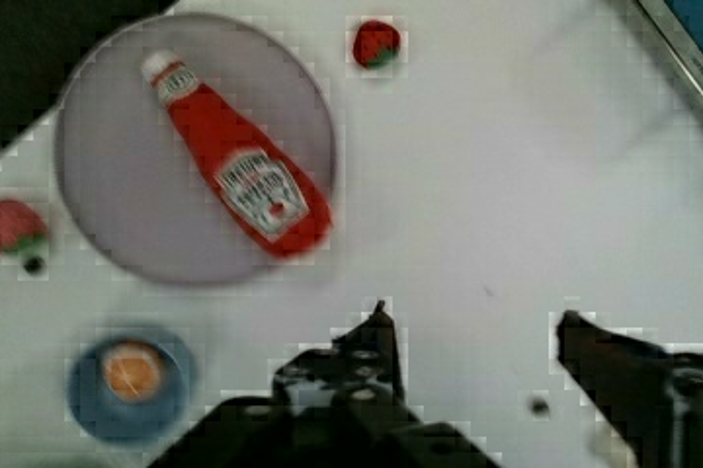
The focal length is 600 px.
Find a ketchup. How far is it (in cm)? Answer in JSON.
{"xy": [274, 201], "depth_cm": 49.1}
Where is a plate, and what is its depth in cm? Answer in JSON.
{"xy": [151, 217], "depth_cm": 53.4}
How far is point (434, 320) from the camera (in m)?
0.545
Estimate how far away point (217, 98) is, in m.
0.509
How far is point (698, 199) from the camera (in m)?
0.549
